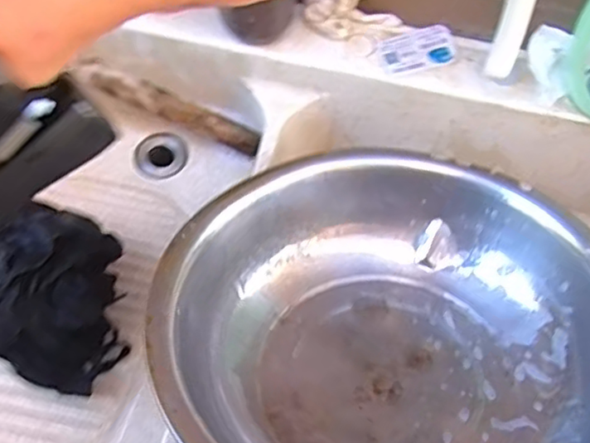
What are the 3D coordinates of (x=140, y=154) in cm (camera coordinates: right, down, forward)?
(-19.3, -8.4, 77.5)

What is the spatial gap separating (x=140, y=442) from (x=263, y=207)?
245 millimetres

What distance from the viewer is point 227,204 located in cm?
59.4

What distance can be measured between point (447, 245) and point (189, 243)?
0.942 feet

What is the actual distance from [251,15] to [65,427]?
0.43m

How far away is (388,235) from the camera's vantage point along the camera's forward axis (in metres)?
0.68

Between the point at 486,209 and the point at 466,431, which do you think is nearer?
the point at 466,431

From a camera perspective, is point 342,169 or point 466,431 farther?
point 342,169

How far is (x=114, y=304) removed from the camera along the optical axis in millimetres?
607

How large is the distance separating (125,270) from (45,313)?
11.7 cm

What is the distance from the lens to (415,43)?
0.69 metres

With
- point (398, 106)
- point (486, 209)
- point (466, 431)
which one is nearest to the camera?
point (466, 431)

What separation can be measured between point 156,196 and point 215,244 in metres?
0.19

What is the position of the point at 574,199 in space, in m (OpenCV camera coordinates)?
(0.377, -0.030, 0.797)

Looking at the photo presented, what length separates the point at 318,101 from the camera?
0.72 meters

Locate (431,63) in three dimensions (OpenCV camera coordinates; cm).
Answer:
(15.6, -18.0, 68.5)

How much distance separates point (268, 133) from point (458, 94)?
0.22 metres

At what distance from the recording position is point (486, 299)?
0.65m

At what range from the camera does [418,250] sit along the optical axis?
676 millimetres

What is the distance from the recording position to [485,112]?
2.222 ft

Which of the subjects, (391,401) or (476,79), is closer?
(391,401)

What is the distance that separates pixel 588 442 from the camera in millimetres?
471

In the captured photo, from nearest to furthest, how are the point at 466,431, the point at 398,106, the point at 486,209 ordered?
the point at 466,431, the point at 486,209, the point at 398,106
